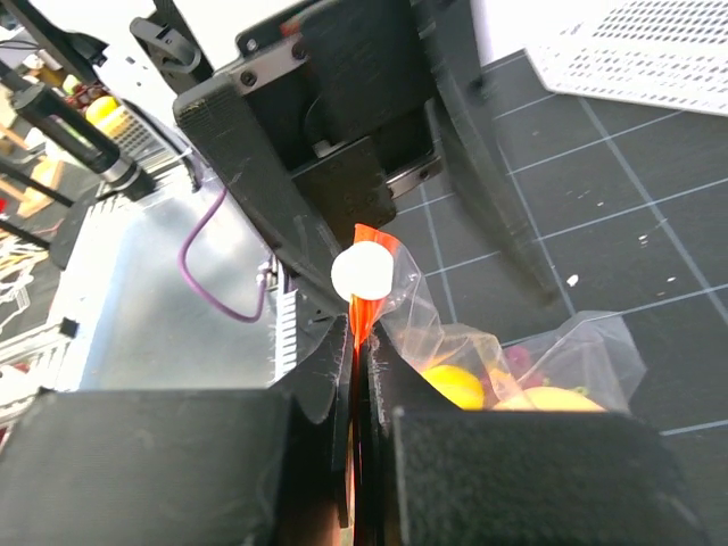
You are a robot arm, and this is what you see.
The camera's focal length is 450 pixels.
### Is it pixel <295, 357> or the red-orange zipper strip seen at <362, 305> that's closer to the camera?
red-orange zipper strip seen at <362, 305>

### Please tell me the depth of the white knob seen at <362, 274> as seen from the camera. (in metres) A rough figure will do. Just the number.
0.12

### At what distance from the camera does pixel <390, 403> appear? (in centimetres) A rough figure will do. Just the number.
8

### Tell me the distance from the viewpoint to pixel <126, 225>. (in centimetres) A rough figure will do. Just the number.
83

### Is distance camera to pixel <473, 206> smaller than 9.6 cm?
no

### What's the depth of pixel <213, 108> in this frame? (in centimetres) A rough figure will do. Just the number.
14

